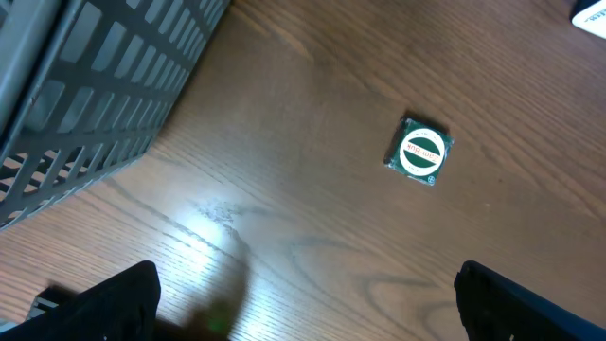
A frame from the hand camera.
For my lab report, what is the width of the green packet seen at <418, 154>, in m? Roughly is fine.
Approximately 0.06 m.

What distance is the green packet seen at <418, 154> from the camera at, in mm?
The camera is 362 mm from the green packet seen at <418, 154>.

